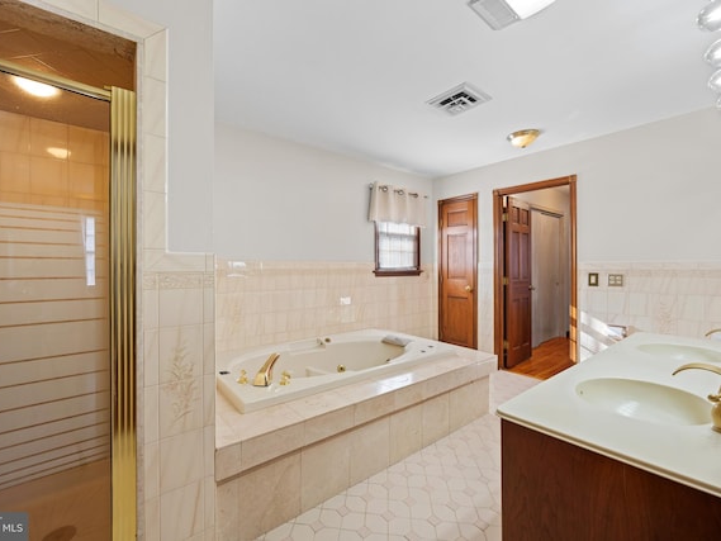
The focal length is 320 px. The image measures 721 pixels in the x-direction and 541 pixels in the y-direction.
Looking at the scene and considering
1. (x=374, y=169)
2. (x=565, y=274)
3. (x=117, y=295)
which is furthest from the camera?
(x=565, y=274)

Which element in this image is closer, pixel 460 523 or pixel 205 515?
pixel 205 515

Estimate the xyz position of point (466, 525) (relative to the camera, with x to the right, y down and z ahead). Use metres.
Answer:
(0.48, 1.16, 1.48)

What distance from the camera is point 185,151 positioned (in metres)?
1.20

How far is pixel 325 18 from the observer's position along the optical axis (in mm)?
1497

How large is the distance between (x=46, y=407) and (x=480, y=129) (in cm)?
321

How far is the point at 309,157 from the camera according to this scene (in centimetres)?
307

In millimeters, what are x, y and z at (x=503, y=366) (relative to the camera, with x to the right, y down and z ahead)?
(1602, 1088, 3676)

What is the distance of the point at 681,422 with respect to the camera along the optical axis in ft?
3.20

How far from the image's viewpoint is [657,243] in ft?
8.80

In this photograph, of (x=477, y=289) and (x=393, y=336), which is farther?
(x=477, y=289)

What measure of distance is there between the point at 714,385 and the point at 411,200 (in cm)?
310

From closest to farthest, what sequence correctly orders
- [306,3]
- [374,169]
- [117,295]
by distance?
[117,295], [306,3], [374,169]

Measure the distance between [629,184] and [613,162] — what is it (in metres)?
0.23

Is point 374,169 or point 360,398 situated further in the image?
point 374,169

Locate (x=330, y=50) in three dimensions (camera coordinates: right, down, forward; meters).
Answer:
(-0.17, -1.20, 1.72)

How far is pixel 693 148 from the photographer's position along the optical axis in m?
2.52

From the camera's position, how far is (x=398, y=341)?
114 inches

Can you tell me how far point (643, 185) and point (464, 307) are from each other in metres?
1.98

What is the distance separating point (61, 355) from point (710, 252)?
12.9ft

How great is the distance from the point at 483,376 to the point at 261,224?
2.19 m

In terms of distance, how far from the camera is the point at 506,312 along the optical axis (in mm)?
3685

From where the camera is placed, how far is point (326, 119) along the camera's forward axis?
2532 mm
